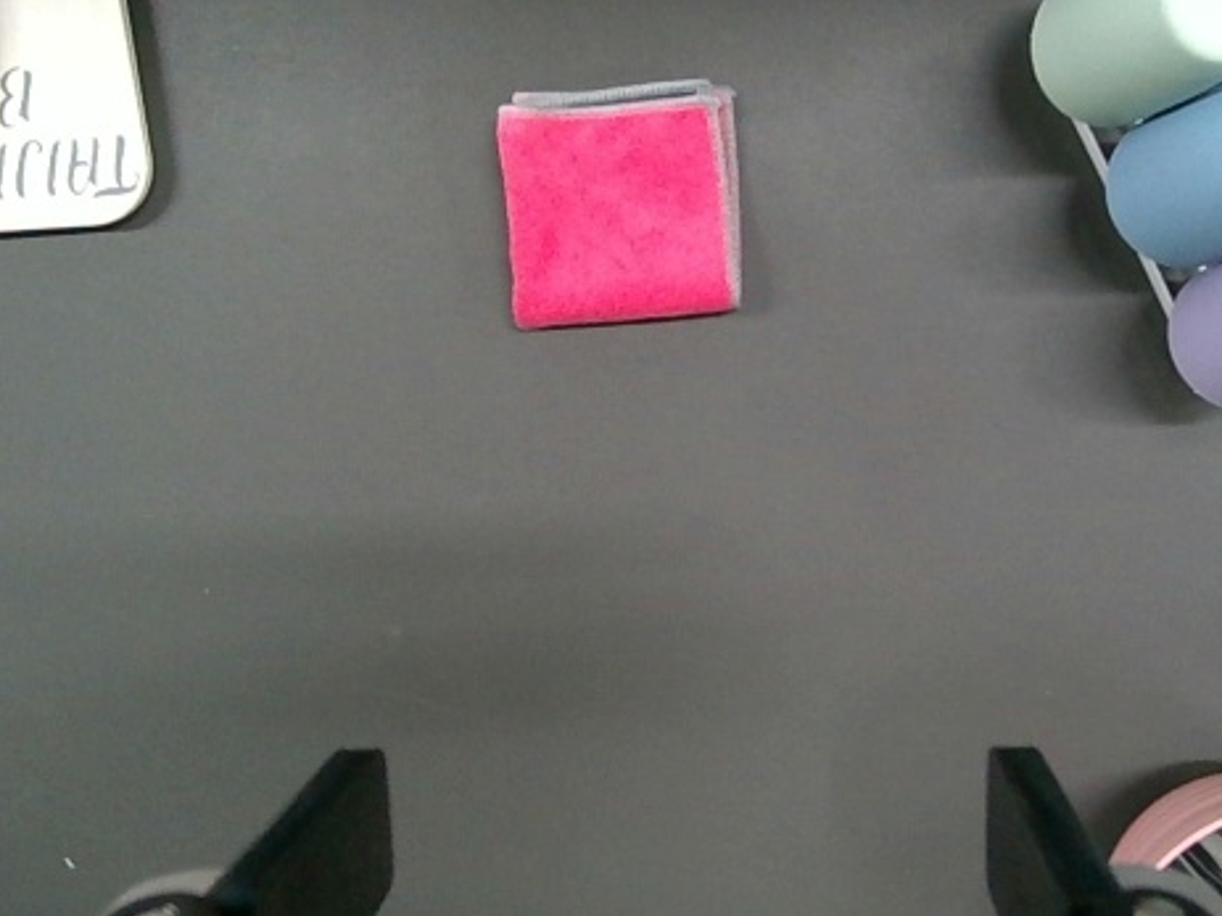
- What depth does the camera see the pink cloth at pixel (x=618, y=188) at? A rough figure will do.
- 21 in.
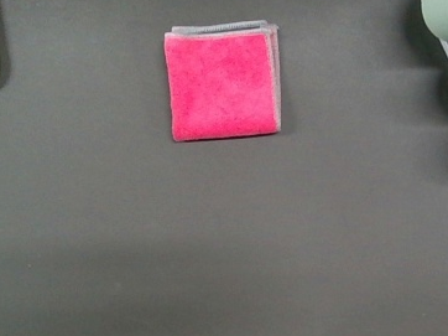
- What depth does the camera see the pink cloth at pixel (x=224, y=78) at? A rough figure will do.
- 21 in.
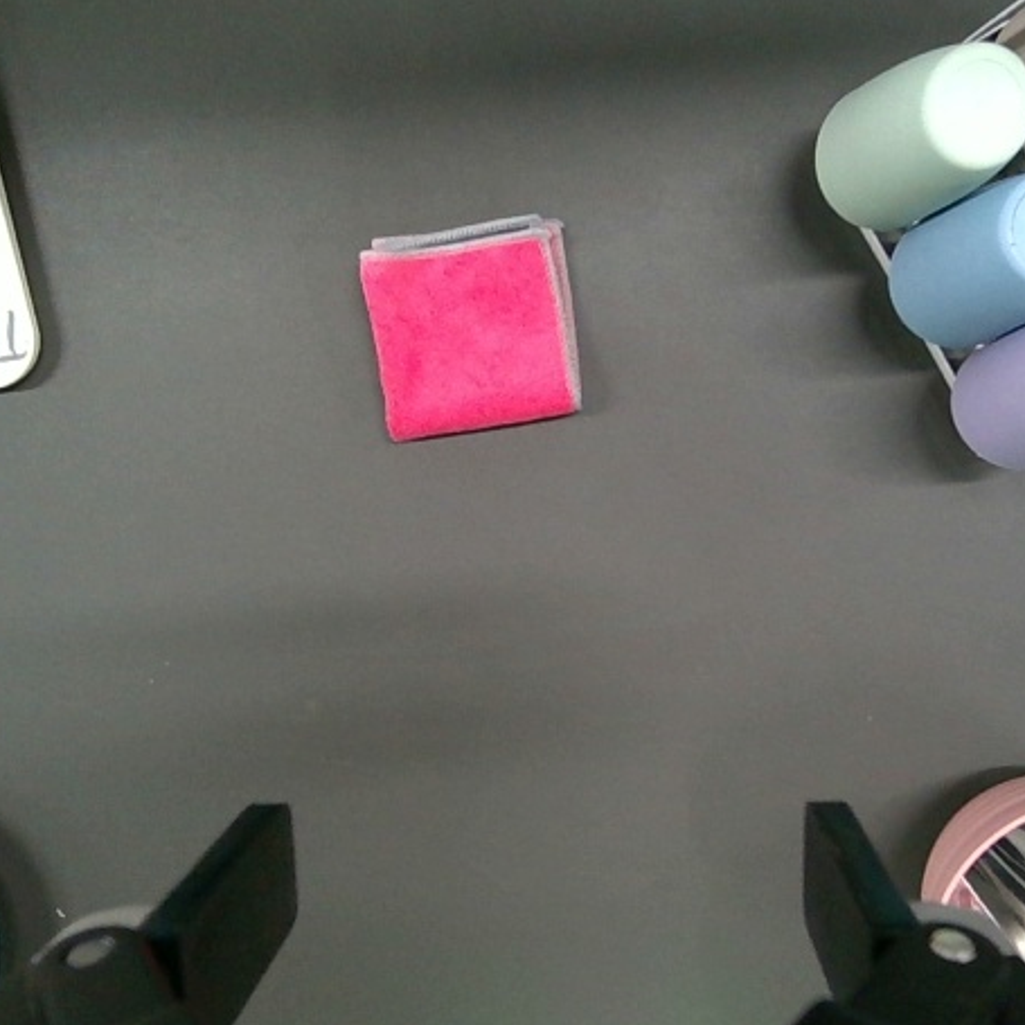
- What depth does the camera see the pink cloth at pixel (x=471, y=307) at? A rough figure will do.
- 21 in.
